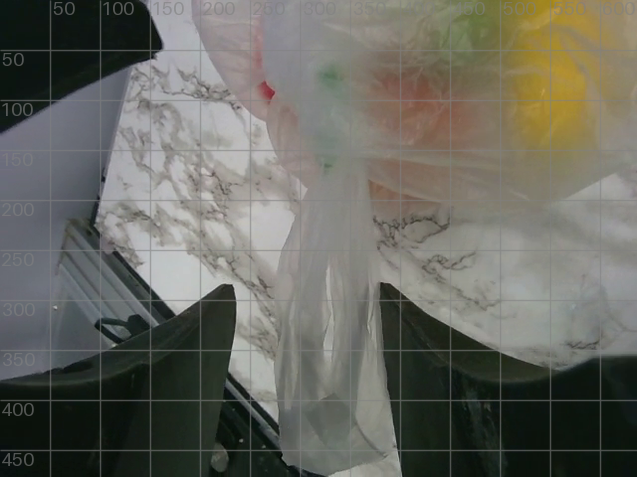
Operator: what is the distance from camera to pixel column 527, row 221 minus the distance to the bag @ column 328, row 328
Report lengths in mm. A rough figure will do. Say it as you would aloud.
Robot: sixty-five millimetres
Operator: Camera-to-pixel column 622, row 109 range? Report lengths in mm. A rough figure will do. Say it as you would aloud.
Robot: one hundred ninety-four millimetres
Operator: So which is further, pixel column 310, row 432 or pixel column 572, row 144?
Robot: pixel column 572, row 144
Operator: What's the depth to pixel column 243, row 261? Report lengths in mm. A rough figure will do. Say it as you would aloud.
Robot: three hundred fifty-three millimetres
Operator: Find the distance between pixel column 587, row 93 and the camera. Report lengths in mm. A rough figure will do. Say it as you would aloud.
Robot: one hundred ninety-three millimetres
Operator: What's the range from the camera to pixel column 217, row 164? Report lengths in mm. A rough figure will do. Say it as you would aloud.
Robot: three hundred sixty-five millimetres
